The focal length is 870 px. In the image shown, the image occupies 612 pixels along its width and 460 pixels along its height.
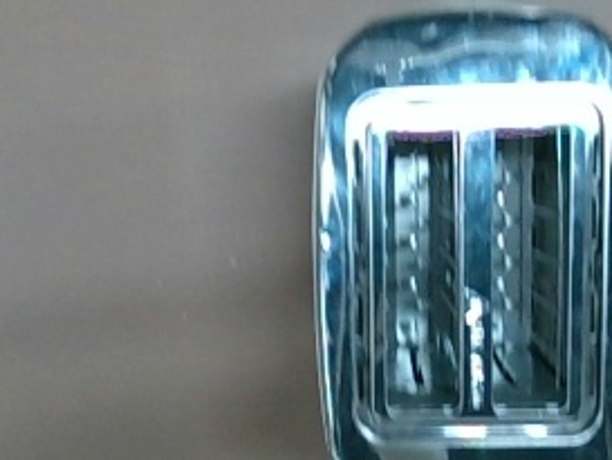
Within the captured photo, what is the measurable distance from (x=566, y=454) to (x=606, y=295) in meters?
0.08

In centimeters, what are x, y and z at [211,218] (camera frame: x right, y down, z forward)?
(-6.4, -0.7, 60.1)

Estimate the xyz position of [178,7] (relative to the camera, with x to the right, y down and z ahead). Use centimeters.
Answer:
(-8.6, -14.9, 59.3)

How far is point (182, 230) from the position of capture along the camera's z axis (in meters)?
0.60

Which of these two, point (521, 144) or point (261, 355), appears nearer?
point (521, 144)

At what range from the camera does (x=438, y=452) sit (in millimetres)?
419

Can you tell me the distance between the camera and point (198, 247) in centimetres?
60.3

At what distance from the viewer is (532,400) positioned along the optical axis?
1.400 ft

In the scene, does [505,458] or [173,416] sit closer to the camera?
[505,458]

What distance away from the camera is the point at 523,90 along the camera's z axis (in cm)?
40.2

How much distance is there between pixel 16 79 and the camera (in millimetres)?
606

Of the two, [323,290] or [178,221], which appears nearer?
[323,290]

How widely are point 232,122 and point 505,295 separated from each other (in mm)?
221

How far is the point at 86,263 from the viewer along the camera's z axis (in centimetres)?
61.0

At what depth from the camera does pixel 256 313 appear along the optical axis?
0.60 metres

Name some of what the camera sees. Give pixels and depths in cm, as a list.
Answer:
- toaster (483, 288): 41.3 cm

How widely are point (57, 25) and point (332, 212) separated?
28.9 cm

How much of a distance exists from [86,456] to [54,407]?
0.137ft
